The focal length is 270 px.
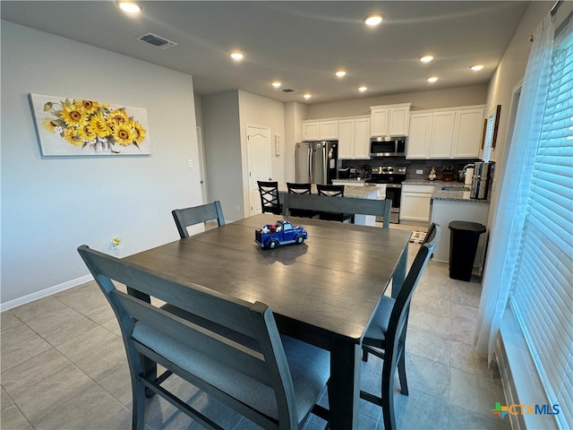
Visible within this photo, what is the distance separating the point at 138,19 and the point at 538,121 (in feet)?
10.2

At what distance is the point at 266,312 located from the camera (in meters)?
0.62

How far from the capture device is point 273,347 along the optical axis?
2.23 ft

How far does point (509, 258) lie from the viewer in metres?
1.62

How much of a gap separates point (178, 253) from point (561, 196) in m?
1.89

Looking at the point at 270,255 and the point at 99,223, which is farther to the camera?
the point at 99,223

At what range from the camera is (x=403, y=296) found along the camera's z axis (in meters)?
1.08

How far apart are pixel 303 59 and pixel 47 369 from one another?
12.8 feet

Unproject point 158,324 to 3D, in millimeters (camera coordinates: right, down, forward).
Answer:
(-458, 394, 969)

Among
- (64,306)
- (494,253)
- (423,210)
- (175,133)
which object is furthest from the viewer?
(423,210)

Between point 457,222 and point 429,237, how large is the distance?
2351 mm

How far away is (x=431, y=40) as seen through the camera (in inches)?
114

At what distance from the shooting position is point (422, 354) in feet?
6.18

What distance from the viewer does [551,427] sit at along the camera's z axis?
3.53 ft

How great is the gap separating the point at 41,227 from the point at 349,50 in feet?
12.6

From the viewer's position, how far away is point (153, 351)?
1152mm

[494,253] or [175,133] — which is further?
[175,133]

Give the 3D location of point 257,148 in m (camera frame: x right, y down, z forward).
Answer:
(-0.60, -1.37, 5.54)

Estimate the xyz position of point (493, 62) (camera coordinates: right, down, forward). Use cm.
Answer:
(278, -204, 361)

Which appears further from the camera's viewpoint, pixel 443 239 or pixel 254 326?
pixel 443 239

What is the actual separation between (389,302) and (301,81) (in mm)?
4000

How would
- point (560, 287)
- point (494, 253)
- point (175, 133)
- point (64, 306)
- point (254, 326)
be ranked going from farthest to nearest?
point (175, 133), point (64, 306), point (494, 253), point (560, 287), point (254, 326)

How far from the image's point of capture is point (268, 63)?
3568 millimetres
